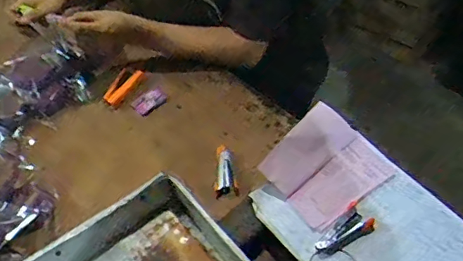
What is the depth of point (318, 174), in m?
0.77
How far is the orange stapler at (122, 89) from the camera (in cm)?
102.0
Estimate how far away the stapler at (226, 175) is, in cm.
86.3
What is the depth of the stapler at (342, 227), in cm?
71.4
